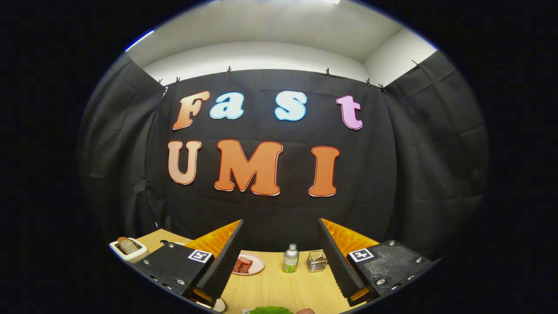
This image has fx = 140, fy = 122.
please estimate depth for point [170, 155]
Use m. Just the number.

0.779

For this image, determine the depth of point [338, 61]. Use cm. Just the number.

119.7

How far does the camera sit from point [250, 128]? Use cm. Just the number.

80.3

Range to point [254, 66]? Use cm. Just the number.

104.2

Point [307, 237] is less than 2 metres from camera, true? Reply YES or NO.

YES.

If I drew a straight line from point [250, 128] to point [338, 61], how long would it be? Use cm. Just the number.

150.6

